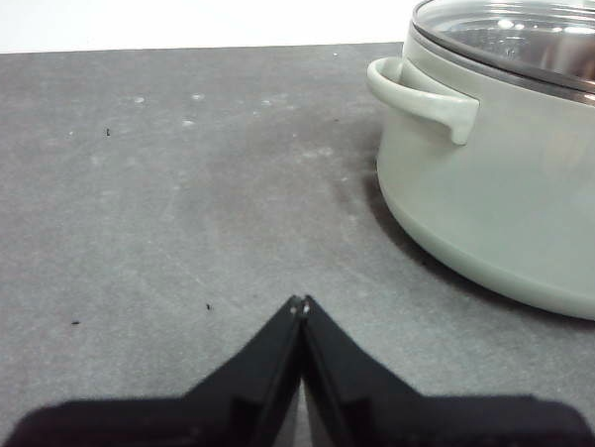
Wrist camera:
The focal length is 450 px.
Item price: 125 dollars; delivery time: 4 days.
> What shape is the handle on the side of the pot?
A curved loop
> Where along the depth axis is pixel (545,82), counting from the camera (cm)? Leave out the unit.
20.1
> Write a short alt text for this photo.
A pale green pot with a glass lid sits on a grey surface, with dark gripper fingers at the bottom of the view.
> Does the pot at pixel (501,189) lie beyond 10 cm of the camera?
yep
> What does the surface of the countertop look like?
It is a mottled grey with a few pale patches and small dark specks.
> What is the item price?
The item price is 125 dollars.
